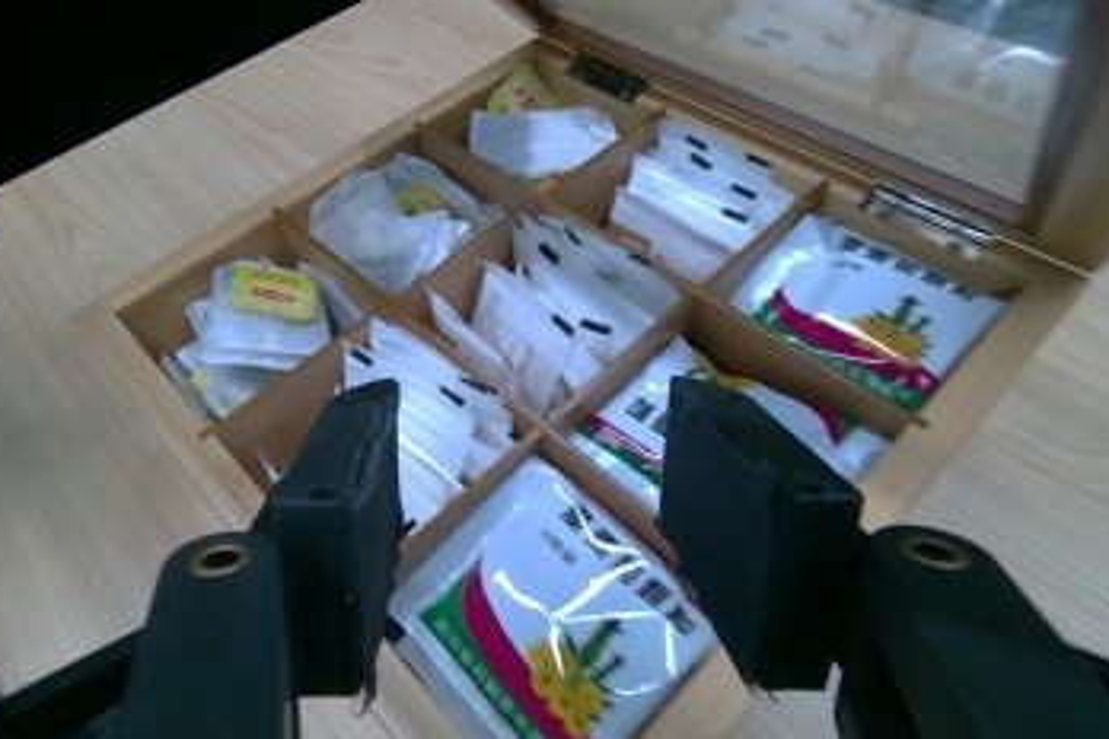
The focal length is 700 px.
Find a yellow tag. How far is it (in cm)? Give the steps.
Position in the image: (269, 291)
Edge pixels: (232, 281), (316, 302)
Size in pixels = sqrt((316 - 232)^2 + (302 - 281)^2) = 87 px
Real size: about 2.8 cm
Distance from the camera = focal length * real size / size in pixels = 700 * 2.8 / 87 = 22.5 cm
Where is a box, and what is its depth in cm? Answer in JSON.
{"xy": [922, 119], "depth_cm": 20.2}
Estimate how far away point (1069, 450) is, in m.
0.25
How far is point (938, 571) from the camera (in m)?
0.06
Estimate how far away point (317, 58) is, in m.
0.46
